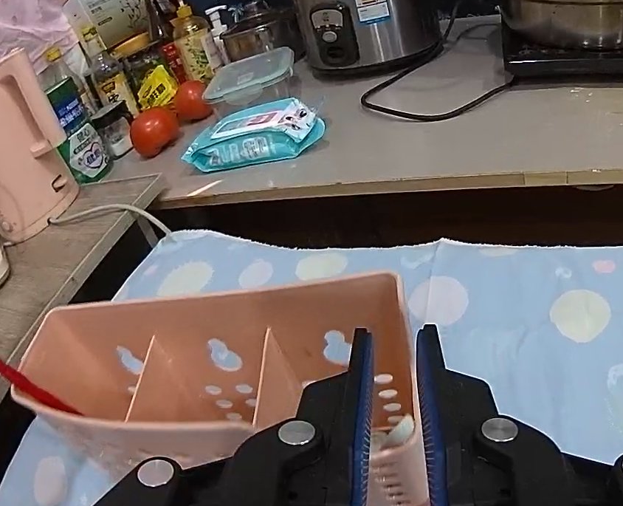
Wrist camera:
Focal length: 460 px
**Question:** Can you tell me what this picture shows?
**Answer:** A black two-fingered gripper reaches over a pink divided holder on a blue dotted cloth, with a cluttered kitchen counter of bottles, tomatoes and cookware behind it.

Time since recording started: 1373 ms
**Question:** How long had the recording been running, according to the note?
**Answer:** The recording had been running for 1373 ms.

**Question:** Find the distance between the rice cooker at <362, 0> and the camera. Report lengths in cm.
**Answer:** Roughly 61.5 cm.

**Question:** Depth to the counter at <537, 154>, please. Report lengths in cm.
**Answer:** Roughly 41.4 cm.

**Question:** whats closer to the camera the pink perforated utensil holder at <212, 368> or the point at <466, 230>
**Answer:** The pink perforated utensil holder at <212, 368>.

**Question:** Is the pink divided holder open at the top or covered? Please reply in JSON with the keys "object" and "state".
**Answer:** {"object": "pink divided holder", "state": "open"}

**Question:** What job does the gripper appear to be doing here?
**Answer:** It seems to be placing something into, or taking something out of, the pink divided holder.

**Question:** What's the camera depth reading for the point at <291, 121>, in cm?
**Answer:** Roughly 56.5 cm.

